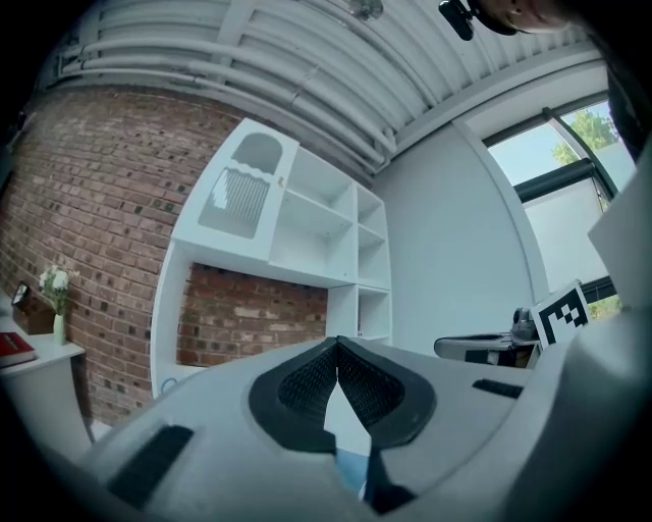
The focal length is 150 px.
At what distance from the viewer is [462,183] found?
0.872 metres

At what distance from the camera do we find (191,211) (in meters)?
0.349

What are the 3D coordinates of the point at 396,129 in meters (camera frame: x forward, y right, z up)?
(1.289, 0.712, 1.410)

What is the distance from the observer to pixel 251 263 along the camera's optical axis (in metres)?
0.487

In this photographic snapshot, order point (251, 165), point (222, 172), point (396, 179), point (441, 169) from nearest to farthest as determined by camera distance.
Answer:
point (222, 172) → point (251, 165) → point (441, 169) → point (396, 179)

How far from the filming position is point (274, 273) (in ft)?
1.971

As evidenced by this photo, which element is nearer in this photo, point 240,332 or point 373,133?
point 240,332

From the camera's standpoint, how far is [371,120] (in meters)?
1.249

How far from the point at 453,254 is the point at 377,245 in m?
0.530

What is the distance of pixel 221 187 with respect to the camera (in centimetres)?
41.8

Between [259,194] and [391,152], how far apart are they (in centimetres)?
132.4

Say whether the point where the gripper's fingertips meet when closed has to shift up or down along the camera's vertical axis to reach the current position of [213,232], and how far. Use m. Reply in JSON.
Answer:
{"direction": "up", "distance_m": 0.134}

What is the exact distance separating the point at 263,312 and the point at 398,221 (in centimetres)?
126.3

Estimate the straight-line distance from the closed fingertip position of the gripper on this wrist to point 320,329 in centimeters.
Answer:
82.6

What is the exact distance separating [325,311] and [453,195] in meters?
1.242

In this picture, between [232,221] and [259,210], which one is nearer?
[232,221]

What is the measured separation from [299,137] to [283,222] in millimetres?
968

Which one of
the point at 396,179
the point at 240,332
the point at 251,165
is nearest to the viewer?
the point at 251,165

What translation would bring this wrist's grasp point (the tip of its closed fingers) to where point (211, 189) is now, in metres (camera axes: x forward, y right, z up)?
(0.285, -0.390, 0.283)

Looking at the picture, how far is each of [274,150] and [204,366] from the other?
993mm

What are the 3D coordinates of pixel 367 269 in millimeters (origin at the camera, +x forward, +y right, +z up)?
(1011, 245, -60)

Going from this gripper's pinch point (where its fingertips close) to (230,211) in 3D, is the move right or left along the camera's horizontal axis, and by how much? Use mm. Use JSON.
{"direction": "left", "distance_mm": 323}

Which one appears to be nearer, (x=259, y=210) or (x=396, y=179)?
(x=259, y=210)

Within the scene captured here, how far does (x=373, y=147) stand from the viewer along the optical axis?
56.09 inches

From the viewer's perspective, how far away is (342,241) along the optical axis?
0.827 metres

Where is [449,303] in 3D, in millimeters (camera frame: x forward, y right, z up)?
(826, 762, -273)

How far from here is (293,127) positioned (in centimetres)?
108.8
